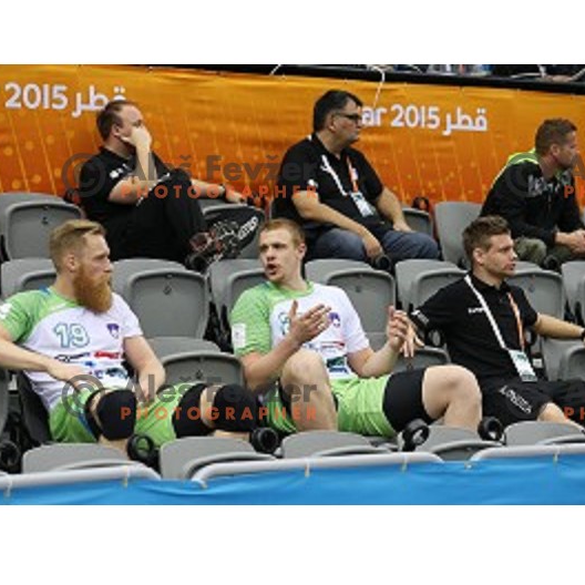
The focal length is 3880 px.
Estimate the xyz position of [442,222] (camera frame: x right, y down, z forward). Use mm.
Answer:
(886, -415, 22904)

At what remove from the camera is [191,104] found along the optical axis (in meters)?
22.4

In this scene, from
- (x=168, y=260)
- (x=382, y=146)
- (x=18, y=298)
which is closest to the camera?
(x=18, y=298)

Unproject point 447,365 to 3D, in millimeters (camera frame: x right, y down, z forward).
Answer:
(720, 338, 18062)

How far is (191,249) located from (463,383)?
3177 millimetres

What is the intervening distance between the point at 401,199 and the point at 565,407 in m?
5.63

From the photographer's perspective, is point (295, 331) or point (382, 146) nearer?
point (295, 331)

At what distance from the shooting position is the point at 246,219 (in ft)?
67.7

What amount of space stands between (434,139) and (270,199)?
6.06ft

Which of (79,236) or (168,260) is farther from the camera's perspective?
(168,260)

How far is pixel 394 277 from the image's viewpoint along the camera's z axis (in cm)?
2089

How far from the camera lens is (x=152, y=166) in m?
20.5

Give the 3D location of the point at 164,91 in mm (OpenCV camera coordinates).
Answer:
(-734, -1153, 22249)

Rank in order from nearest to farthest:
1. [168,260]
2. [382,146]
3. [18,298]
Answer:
[18,298] < [168,260] < [382,146]

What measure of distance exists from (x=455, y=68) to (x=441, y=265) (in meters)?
4.11

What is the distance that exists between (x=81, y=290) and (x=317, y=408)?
117cm

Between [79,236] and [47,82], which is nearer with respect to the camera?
[79,236]

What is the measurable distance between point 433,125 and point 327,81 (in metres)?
0.97

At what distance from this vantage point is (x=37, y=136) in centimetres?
2136

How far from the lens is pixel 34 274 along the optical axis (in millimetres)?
18080

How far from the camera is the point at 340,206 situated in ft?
70.1

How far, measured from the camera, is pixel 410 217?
75.4 ft

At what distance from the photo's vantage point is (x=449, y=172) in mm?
24059
